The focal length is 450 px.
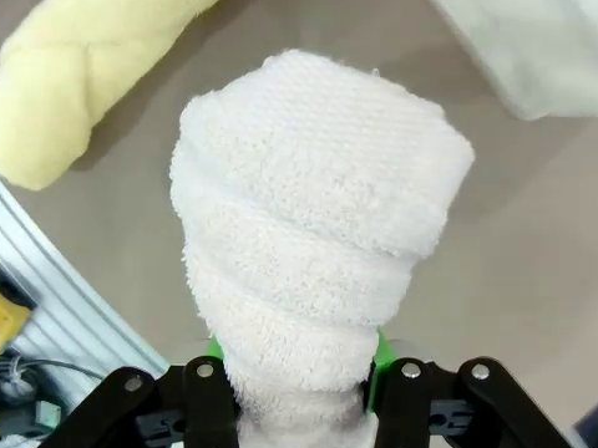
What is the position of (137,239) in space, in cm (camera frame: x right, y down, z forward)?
(-11.5, 1.2, 31.1)

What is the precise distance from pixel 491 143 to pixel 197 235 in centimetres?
25.4

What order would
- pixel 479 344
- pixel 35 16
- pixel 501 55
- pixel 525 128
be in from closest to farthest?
pixel 35 16 < pixel 501 55 < pixel 525 128 < pixel 479 344

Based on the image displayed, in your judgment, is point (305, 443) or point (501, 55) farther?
point (501, 55)

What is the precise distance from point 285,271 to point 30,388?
1.892 feet

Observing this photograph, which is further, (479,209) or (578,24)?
(479,209)

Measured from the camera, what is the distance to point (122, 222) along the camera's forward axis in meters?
0.31

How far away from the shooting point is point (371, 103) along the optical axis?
0.09 m

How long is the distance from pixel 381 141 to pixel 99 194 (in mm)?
264

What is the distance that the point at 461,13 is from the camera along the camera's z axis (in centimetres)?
24.3

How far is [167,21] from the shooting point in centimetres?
22.6

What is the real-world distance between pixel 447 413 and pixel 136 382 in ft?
0.25

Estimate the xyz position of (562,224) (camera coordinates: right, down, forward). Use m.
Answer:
(0.205, 0.002, 0.312)

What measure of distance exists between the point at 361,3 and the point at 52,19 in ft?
0.62

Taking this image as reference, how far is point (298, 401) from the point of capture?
107mm

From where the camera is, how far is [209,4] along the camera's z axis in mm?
240

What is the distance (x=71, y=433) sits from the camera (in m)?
0.08

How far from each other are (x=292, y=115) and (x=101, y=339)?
1.640 ft

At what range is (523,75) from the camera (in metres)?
0.23

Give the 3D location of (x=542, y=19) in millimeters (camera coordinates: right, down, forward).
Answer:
(113, -94, 174)

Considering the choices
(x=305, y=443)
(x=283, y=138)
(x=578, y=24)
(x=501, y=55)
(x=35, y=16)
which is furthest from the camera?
(x=501, y=55)

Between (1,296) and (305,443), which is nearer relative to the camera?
(305,443)

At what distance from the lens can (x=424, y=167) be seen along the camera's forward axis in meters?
0.09
